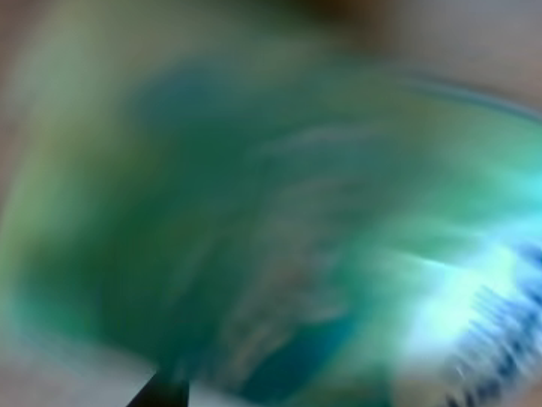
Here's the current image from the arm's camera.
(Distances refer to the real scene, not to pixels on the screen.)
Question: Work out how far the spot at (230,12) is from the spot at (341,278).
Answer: The 3D distance between the spot at (230,12) and the spot at (341,278) comes to 0.047 metres.

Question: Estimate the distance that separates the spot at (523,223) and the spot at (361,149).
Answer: Measured in 3D, the distance from the spot at (523,223) to the spot at (361,149) is 0.031 metres.

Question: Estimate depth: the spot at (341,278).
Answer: The spot at (341,278) appears at a camera distance of 0.086 metres.

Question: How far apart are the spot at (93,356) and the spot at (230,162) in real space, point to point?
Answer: Measured in 3D, the distance from the spot at (93,356) to the spot at (230,162) is 0.055 metres.

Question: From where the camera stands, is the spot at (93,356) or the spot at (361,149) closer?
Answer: Of the spot at (93,356) and the spot at (361,149), the one in front from the camera's view is the spot at (361,149).

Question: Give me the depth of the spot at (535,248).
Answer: By my estimate, the spot at (535,248) is 0.083 metres from the camera.

